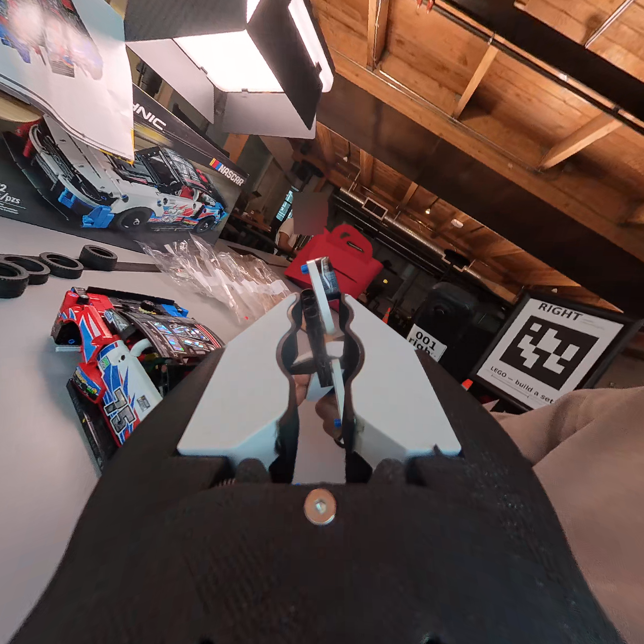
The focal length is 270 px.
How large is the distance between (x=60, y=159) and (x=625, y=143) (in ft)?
14.62

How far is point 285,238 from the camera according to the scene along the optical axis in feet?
10.25

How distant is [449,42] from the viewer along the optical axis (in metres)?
2.84

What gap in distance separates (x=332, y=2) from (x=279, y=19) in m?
4.53

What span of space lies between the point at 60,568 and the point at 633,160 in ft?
15.36

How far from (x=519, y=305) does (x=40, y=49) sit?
102.8 centimetres

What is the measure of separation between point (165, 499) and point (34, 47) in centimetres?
46.8

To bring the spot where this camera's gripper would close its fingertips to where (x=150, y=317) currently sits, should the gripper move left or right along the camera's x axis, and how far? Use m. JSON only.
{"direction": "left", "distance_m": 0.160}

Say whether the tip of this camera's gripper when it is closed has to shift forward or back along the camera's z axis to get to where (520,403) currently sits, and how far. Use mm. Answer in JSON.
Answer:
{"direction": "forward", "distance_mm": 542}

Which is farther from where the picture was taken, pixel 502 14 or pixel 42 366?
pixel 502 14

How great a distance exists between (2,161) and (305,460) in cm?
55.0

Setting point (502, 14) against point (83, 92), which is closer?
point (83, 92)

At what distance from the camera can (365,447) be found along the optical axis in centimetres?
7.1

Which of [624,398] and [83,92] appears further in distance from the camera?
[83,92]

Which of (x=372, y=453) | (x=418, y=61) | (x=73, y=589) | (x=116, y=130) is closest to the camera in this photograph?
(x=73, y=589)

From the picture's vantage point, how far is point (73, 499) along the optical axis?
0.16 metres

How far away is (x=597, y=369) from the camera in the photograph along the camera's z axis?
0.61 meters

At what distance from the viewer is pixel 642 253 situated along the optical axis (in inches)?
131.77

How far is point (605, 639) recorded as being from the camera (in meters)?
0.04

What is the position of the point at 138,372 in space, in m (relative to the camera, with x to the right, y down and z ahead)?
(-0.143, 0.040, 0.211)

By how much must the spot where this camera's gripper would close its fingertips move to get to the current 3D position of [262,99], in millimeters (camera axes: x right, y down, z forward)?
(-119, -427, 382)

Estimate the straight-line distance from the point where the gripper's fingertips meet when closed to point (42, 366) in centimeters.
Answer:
24.8

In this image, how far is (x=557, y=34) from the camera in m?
1.96

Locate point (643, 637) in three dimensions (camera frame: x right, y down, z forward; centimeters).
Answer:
(18.2, 17.8, 15.3)

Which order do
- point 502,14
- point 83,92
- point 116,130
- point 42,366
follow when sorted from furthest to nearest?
point 502,14, point 116,130, point 83,92, point 42,366

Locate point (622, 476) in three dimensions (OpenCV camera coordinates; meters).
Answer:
(0.247, 0.127, 0.222)

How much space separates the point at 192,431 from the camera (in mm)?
67
